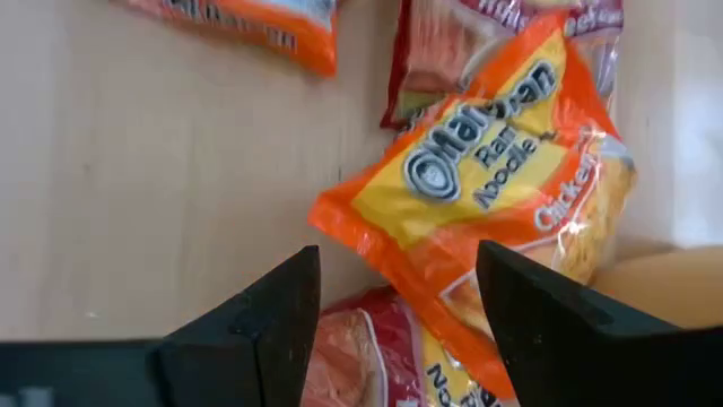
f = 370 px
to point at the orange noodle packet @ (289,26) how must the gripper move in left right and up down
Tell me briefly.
Approximately 4.0 cm left and 7.2 cm up.
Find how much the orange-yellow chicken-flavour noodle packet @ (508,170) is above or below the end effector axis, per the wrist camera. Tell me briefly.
About 1.7 cm up.
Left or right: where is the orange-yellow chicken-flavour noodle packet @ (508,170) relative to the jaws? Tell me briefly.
right
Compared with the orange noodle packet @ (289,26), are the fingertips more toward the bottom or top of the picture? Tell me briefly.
The fingertips are nearer the bottom of the picture than the orange noodle packet @ (289,26).
